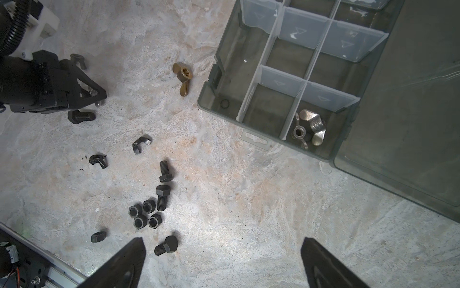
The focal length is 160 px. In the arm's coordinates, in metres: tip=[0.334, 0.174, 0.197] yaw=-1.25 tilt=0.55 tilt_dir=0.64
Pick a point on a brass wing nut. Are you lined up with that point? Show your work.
Brass wing nut: at (184, 73)
Going straight down, the gripper lands at: (241, 192)
Offset right in the picture ≈ -0.093 m
Offset up in the picture ≈ 0.189 m
Picture right, in the arm's axes = (cos(yaw), sin(yaw)) = (cos(-1.25), sin(-1.25)) = (0.315, -0.949)
Picture up, in the arm's axes = (-sin(yaw), cos(yaw)) = (0.949, 0.315)
Move = offset right * picture right + offset up * picture up = -0.093 * (0.315, -0.949) + 0.189 * (0.949, 0.315) = (0.150, 0.148) m
Goal = tip + move = (0.334, 0.174) + (0.150, 0.148) = (0.484, 0.322) m
Distance to move = sqrt(0.150^2 + 0.148^2) = 0.211 m
Lined up (within 0.02 m)? 0.211 >= 0.02, so no
